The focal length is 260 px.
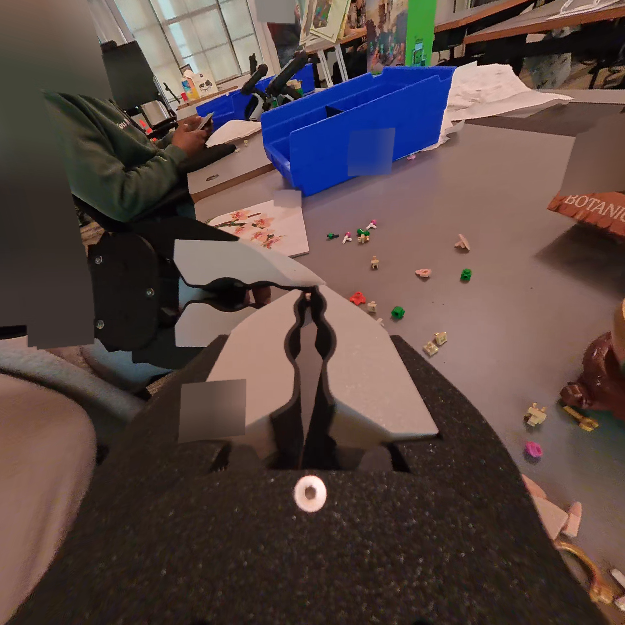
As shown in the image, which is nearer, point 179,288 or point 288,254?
point 179,288

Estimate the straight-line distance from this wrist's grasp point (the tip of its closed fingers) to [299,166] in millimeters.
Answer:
350

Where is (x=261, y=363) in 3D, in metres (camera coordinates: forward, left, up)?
(0.083, 0.016, -0.016)

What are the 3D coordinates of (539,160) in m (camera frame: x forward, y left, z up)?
(0.354, -0.307, 0.205)

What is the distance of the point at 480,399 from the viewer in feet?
0.558

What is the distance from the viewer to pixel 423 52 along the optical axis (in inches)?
28.39

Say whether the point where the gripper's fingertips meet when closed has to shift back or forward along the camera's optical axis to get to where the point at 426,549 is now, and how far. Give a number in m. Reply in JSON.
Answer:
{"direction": "back", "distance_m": 0.101}

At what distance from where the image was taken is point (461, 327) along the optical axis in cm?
20.9

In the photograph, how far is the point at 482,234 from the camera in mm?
280

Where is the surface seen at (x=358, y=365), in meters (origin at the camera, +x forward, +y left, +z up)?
(0.082, -0.014, -0.017)

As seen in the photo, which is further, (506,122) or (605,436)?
(506,122)

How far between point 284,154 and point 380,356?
60.9 centimetres

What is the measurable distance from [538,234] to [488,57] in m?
2.320

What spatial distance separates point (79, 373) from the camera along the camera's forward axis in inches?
8.05

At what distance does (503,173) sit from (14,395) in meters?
0.540

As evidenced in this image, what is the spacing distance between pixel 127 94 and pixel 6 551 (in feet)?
23.712

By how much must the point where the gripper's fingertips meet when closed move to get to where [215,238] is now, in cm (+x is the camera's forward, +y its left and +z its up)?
(0.6, 5.4, 3.2)

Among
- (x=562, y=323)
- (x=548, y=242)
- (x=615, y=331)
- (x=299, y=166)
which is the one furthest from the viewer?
(x=299, y=166)

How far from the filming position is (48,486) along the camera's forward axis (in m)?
0.145

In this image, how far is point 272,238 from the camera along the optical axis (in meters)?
0.385

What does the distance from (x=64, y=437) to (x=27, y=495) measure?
0.130 feet

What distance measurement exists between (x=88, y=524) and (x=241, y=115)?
1441mm

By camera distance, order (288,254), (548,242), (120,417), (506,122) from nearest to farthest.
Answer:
(120,417) → (548,242) → (288,254) → (506,122)

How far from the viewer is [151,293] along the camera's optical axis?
0.513ft

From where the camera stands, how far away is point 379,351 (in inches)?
3.47

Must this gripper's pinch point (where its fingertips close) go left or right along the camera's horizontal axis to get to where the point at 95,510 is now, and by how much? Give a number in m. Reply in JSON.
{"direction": "left", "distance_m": 0.040}

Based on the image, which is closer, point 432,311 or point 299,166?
point 432,311
